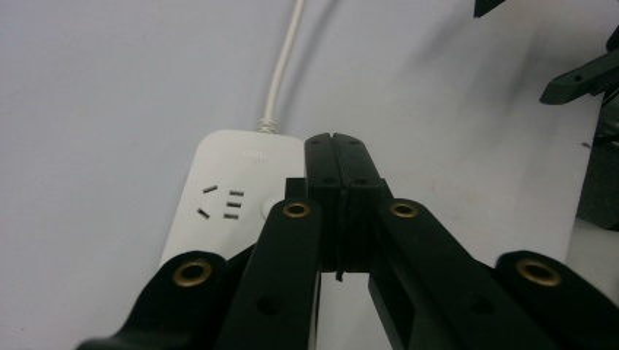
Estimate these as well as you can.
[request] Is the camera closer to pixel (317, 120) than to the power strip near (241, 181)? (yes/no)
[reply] No
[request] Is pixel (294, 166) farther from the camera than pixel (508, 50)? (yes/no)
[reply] No
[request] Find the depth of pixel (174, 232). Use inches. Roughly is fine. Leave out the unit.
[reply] 6
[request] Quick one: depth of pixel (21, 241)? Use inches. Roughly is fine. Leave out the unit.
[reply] 7
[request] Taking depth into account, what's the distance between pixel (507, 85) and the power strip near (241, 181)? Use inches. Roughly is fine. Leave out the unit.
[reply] 9
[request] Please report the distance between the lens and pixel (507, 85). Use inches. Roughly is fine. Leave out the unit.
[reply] 10
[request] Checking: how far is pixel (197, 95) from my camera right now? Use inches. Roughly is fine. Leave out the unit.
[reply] 9
